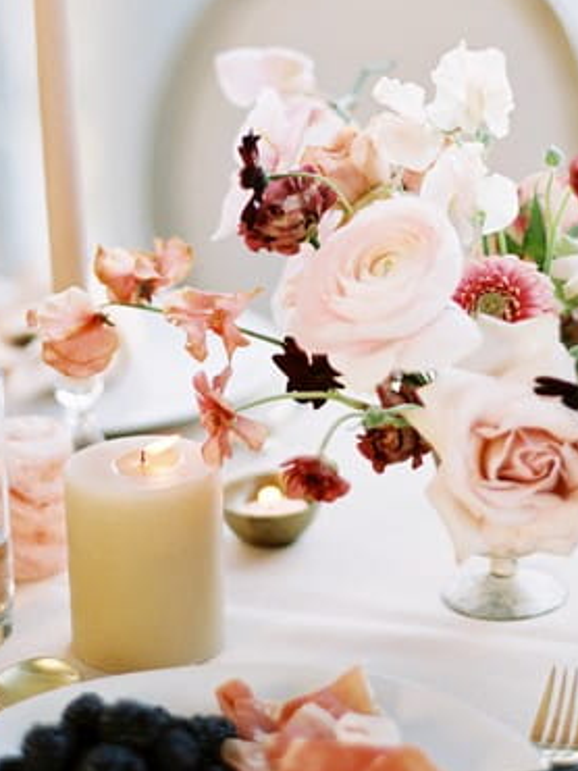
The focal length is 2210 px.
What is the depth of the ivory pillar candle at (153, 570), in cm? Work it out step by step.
Edge pixels: (144, 437), (144, 671)
Real size ≈ 11.7 cm
Size in the image = 671 - 437 = 234 px
Distance from the camera = focal length · real size / size in the image = 2210 · 11.7 / 234 = 110.5 cm
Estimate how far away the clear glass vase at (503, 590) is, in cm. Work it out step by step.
Edge pixels: (442, 592), (566, 592)
Real size ≈ 6.7 cm
Size in the image = 566 - 442 = 124 px
Distance from the camera = focal length · real size / size in the image = 2210 · 6.7 / 124 = 119.4 cm
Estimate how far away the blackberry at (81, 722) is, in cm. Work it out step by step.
Edge pixels: (83, 694), (83, 750)
Real size ≈ 2.4 cm
Size in the image = 750 - 694 = 56 px
Distance from the camera = focal length · real size / size in the image = 2210 · 2.4 / 56 = 94.7 cm
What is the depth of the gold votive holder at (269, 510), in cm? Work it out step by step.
Edge pixels: (222, 510), (316, 510)
Real size ≈ 5.4 cm
Size in the image = 316 - 222 = 94 px
Distance from the camera = focal length · real size / size in the image = 2210 · 5.4 / 94 = 127.0 cm
